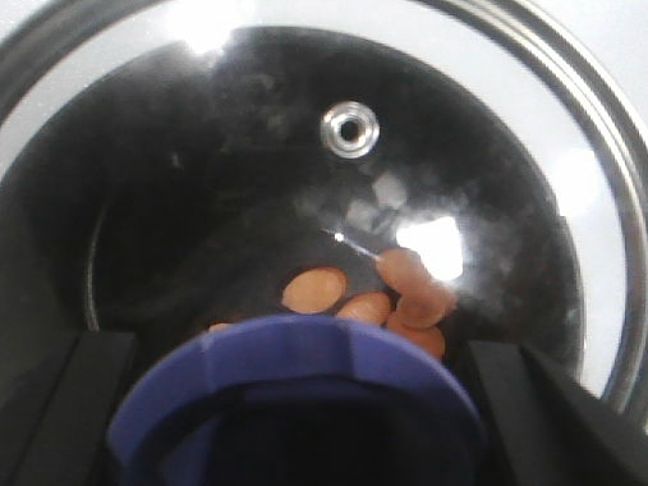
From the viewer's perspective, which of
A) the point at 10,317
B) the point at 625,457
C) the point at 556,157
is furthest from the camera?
the point at 556,157

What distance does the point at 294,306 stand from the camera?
0.244 metres

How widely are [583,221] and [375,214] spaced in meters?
0.078

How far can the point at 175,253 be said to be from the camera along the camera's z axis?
9.28 inches

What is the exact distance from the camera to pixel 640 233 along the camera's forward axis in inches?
8.11

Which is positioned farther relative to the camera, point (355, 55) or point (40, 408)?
point (355, 55)

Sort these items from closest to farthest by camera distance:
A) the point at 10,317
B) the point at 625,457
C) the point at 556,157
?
the point at 625,457 < the point at 10,317 < the point at 556,157

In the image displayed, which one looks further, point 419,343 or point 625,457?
point 419,343

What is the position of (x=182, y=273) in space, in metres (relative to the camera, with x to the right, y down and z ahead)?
(-0.054, 0.011, 0.237)

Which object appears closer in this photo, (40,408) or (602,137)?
(40,408)

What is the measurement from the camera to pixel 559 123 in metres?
0.225

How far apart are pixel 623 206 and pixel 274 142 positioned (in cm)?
12.1

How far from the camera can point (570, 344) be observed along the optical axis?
243 mm

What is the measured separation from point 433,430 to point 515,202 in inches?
6.58

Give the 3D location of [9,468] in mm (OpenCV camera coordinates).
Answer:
(-40, 29, 79)

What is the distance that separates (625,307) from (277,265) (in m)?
0.119

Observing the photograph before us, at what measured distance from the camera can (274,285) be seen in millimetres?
235

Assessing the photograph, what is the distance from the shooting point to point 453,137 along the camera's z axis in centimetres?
25.4

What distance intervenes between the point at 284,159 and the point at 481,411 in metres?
0.145

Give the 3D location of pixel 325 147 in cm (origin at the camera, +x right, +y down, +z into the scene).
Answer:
(0.0, -3.5, 23.3)

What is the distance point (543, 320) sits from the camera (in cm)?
24.3

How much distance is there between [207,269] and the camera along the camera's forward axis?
23.6 cm
